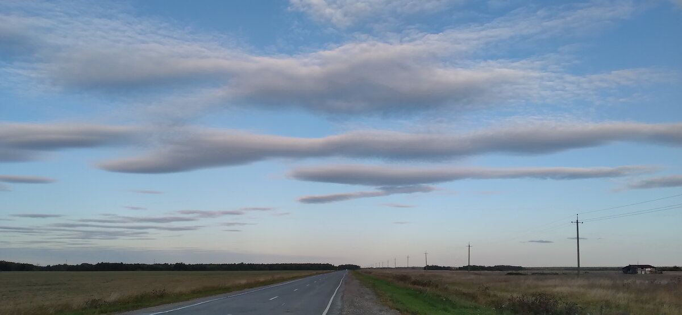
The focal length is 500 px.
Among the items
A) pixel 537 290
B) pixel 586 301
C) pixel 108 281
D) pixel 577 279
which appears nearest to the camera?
pixel 586 301

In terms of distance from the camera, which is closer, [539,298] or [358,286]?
[539,298]

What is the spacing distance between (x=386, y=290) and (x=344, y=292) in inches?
184

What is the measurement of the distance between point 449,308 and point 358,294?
11.7 m

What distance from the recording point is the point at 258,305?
2548 cm

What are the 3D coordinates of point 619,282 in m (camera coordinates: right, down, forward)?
(26.43, 11.88, 47.03)

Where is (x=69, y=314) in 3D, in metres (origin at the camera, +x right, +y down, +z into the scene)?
(-11.80, 6.82, 21.52)

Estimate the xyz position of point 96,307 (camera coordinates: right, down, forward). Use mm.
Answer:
(-11846, 7250, 24016)

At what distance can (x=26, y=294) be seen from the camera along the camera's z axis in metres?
43.8

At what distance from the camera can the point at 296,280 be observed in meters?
75.7

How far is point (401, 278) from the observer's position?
72.2m

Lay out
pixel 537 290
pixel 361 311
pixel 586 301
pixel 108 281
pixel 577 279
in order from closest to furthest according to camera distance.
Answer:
pixel 361 311 → pixel 586 301 → pixel 537 290 → pixel 577 279 → pixel 108 281

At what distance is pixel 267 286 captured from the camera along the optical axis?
2042 inches

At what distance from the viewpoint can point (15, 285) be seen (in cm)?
6456

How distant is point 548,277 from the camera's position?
72.6 metres

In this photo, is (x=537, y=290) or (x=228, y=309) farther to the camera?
(x=537, y=290)

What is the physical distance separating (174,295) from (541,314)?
23.7 m

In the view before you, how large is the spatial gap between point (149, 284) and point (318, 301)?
125 feet

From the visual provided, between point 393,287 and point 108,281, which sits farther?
point 108,281

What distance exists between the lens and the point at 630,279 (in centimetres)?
5747

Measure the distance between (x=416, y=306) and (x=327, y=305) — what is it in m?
4.59

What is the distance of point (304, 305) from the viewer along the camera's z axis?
83.8ft

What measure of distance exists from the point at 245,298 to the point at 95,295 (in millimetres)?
14138
